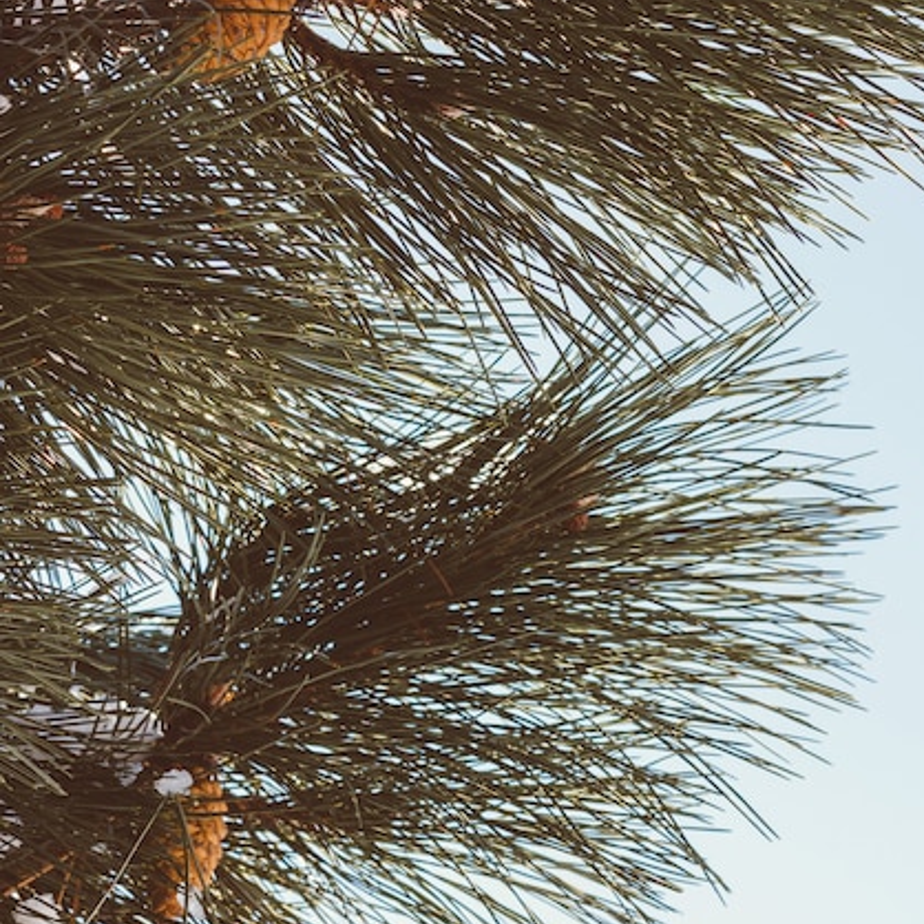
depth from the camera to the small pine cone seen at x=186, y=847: 106.8 cm
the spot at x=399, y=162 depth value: 113.0 cm
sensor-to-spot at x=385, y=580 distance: 115.0 cm
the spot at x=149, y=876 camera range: 113.0 cm
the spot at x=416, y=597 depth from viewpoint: 117.0 cm
